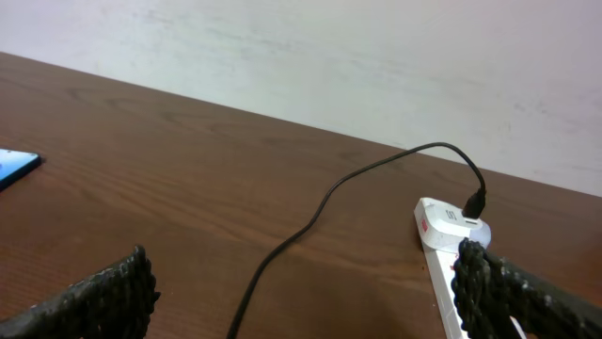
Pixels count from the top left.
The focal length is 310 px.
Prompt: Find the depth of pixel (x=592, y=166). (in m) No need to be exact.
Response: Pixel (x=592, y=166) sits about 0.57 m away.

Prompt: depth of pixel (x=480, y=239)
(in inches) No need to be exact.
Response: Roughly 13 in.

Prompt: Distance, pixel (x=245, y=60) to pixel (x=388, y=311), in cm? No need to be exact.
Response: Best guess: 49 cm.

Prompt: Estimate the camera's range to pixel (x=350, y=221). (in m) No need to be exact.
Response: About 0.38 m.

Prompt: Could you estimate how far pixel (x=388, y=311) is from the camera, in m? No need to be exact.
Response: Roughly 0.28 m from the viewpoint.

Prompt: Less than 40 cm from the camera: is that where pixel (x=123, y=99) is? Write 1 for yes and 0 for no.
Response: 0

